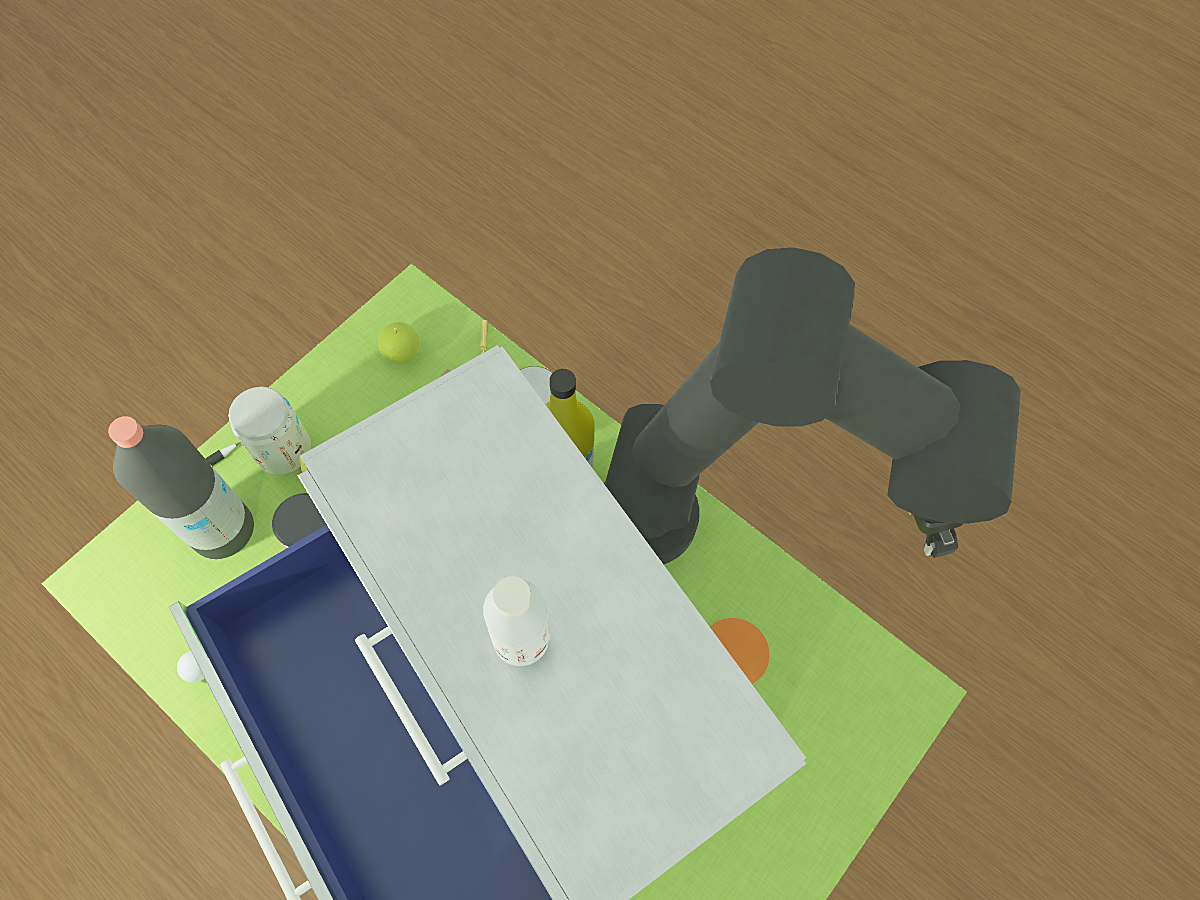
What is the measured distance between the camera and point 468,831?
3.374 feet

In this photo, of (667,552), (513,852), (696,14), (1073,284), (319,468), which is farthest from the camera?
(696,14)

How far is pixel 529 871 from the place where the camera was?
1013mm

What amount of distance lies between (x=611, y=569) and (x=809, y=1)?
8.767 feet

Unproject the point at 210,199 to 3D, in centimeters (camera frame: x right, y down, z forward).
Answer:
(-107.7, -69.3, 262.6)

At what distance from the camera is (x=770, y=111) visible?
280.8 centimetres

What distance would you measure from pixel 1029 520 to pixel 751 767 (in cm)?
169.8

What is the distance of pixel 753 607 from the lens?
4.168ft

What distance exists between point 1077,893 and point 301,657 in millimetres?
1700

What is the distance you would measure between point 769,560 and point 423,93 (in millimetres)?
2072

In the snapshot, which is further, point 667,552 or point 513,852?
point 667,552

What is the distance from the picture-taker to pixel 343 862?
3.286ft

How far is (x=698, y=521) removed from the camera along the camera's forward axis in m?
1.287

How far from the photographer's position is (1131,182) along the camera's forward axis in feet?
8.942

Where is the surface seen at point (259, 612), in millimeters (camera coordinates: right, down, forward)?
(-403, 192, 1124)

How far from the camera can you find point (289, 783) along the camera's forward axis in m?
0.976
